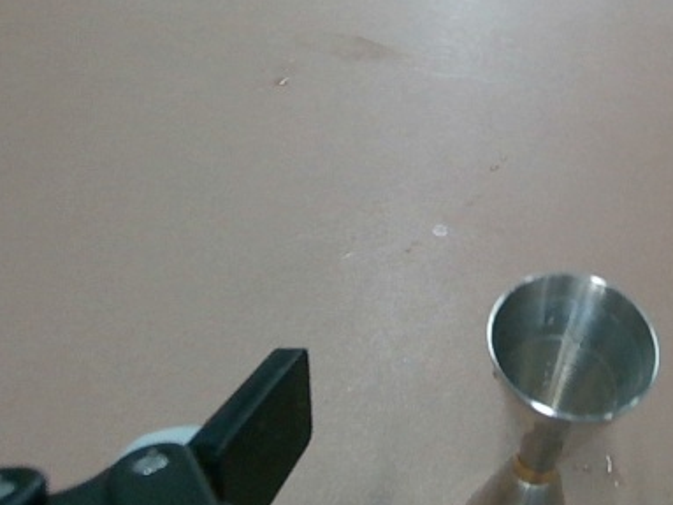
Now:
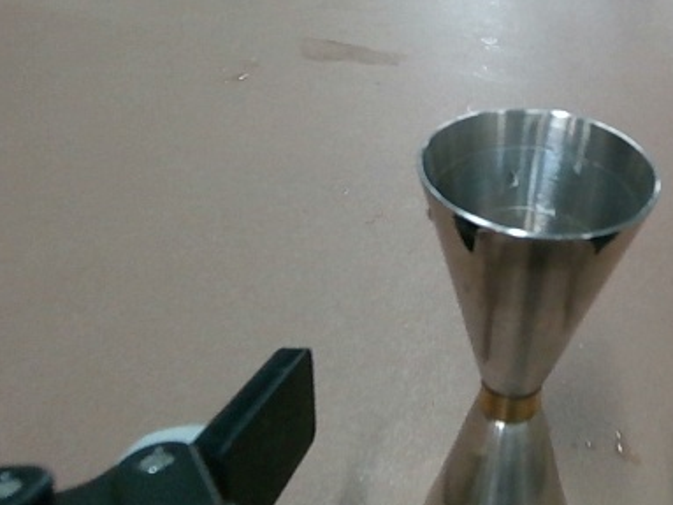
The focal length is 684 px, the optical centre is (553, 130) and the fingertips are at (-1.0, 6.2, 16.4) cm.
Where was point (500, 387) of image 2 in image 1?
[529, 463]
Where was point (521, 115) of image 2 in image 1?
[559, 275]
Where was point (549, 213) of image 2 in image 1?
[581, 349]
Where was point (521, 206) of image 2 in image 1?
[557, 336]
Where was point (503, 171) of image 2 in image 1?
[544, 312]
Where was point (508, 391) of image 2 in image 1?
[535, 466]
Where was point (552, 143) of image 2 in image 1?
[587, 299]
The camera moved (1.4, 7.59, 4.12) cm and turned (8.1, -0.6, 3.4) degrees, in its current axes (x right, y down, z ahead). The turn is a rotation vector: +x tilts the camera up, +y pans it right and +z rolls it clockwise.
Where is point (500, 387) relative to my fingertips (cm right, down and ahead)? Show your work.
Same point in image 1: (529, 463)
Lens distortion: small
Corrected for the turn = (529, 463) rotated by (-8.1, 0.6, -3.4) degrees = (559, 593)
Shift in y = 593 - 387 = 206 px
Pixels from centre = 593 - 130 = 463 px
Depth = (focal length * move down - pixels from centre * move ahead) / shift = (684 * 7.59 - 463 * 4.12) / 206 = (5191.56 - 1907.56) / 206 = 3284 / 206 = 15.9 cm
Right of the camera = (x - centre x) * depth / focal length = (500 - 553) * 15.9 / 684 = -1.2 cm
Down from the camera = (y - centre y) * depth / focal length = (387 - 130) * 15.9 / 684 = 6.0 cm
From the fingertips = (right, down, depth) - fingertips = (-1.2, 6.0, 15.9) - (-1.0, 6.2, 16.4) = (-0.2, -0.2, -0.5) cm
Between the fingers? yes
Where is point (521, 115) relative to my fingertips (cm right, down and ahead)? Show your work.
Same point in image 1: (559, 275)
Lens distortion: small
Corrected for the turn = (559, 275) rotated by (-8.1, 0.6, -3.4) degrees = (578, 379)
Shift in y = 379 - 115 = 264 px
Pixels from centre = 379 - 130 = 249 px
Depth = (focal length * move down - pixels from centre * move ahead) / shift = (684 * 7.59 - 249 * 4.12) / 264 = (5191.56 - 1025.88) / 264 = 4165.68 / 264 = 15.8 cm
Right of the camera = (x - centre x) * depth / focal length = (521 - 553) * 15.8 / 684 = -0.7 cm
Down from the camera = (y - centre y) * depth / focal length = (115 - 130) * 15.8 / 684 = -0.3 cm
From the fingertips = (right, down, depth) - fingertips = (-0.7, -0.3, 15.8) - (-1.0, 6.2, 16.4) = (0.3, -6.5, -0.6) cm
Between the fingers? no
